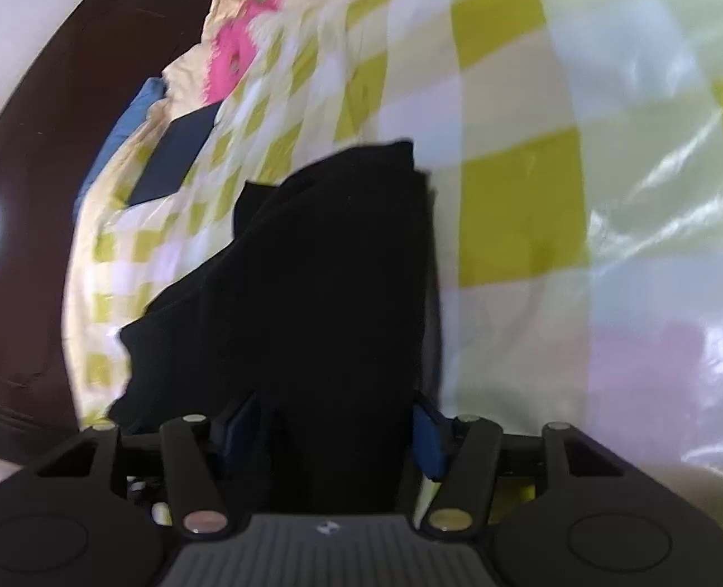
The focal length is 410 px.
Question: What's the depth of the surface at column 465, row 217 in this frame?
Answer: about 6.4 inches

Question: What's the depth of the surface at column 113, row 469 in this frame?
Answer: about 2.4 inches

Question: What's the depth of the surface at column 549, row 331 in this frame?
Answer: about 4.9 inches

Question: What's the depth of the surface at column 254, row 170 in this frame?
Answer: about 15.0 inches

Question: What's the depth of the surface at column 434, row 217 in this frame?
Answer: about 6.8 inches

